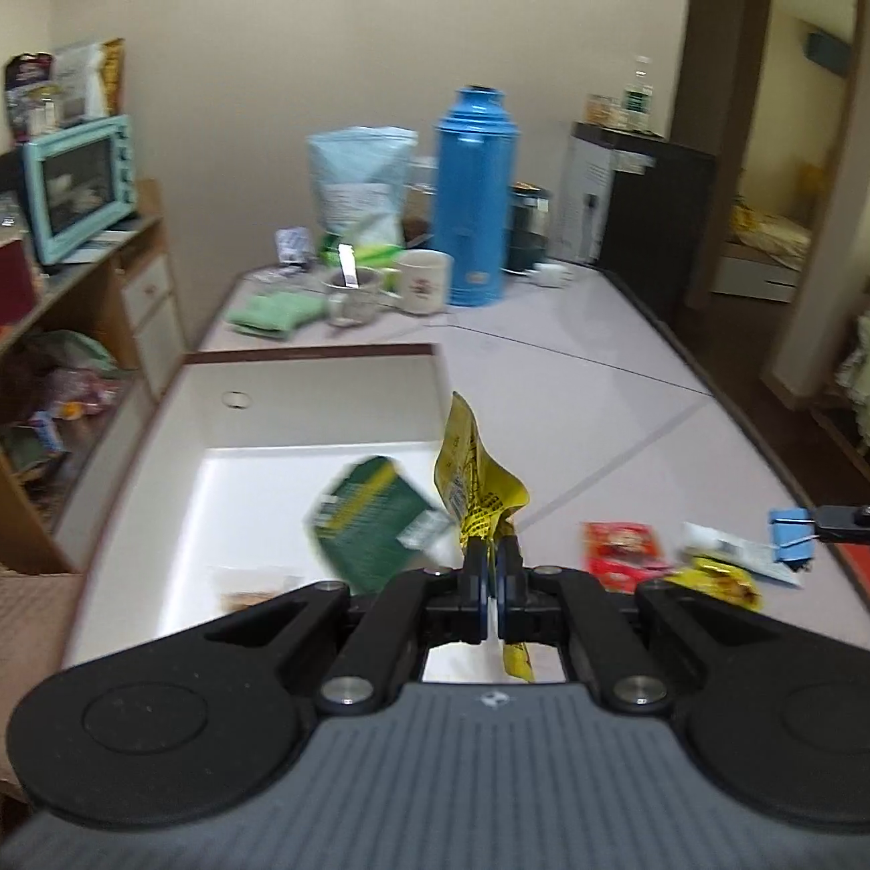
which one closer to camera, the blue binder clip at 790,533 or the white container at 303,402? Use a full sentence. Weighing the blue binder clip at 790,533 against the white container at 303,402 for camera distance, the nearer is the blue binder clip.
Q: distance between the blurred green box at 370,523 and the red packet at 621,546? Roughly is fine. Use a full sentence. The distance from the blurred green box at 370,523 to the red packet at 621,546 is 213 millimetres.
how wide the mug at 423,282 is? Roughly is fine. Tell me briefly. The mug at 423,282 is approximately 83 millimetres in width.
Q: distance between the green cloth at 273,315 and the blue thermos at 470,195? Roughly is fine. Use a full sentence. The direct distance between the green cloth at 273,315 and the blue thermos at 470,195 works out to 341 millimetres.
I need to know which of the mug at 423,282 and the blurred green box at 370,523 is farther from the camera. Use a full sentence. Of the mug at 423,282 and the blurred green box at 370,523, the one sitting further away is the mug.
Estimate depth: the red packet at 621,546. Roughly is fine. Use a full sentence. Measured from the camera, the red packet at 621,546 is 416 millimetres away.
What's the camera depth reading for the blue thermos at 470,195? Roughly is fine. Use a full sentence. The blue thermos at 470,195 lies at roughly 686 millimetres from the camera.
